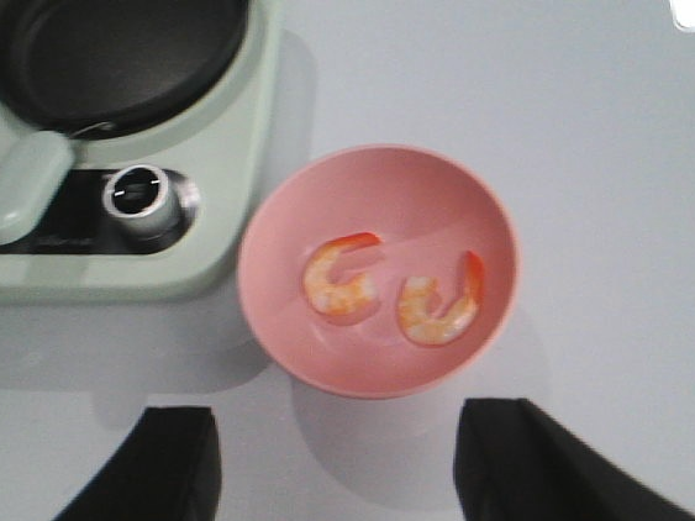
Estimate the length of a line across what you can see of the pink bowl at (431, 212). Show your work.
True size ≈ 12.7 cm
Edges: (287, 180), (468, 361)
Size in pixels = √((468 - 287)² + (361 - 180)²) = 256 px
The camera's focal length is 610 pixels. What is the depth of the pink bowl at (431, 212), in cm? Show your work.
Distance = focal length · true size / size in pixels = 610 · 12.7 / 256 = 30.3 cm
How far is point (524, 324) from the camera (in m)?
0.330
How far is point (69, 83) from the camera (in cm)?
35.8
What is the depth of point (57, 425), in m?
0.336
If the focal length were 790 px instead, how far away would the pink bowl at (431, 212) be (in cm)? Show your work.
Distance = focal length · true size / size in pixels = 790 · 12.7 / 256 = 39.2 cm
